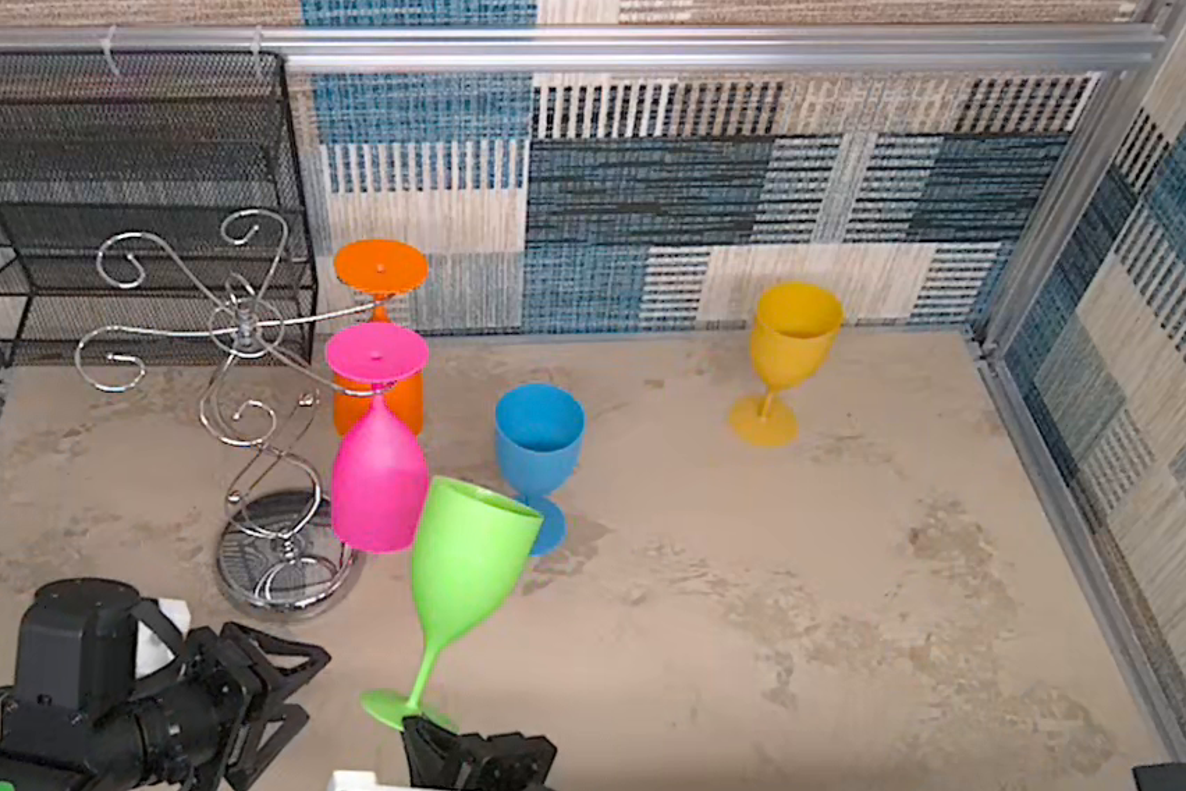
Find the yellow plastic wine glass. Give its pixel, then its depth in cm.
(792, 334), 102.4 cm
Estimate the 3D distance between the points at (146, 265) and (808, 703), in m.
0.682
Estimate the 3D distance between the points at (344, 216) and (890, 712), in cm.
73.4
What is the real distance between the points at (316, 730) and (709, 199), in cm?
69.3
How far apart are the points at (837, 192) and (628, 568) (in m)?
0.478
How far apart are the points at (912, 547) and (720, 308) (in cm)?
36.3
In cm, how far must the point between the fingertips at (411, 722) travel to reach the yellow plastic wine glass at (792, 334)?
55.2
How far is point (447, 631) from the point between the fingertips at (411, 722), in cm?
6.6
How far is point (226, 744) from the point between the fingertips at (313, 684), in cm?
10.4
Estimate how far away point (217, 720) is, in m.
0.652
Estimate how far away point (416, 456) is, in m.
0.822
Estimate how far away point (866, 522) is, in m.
1.096
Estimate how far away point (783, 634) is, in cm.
100.0
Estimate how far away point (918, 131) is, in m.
1.089
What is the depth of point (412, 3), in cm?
96.3
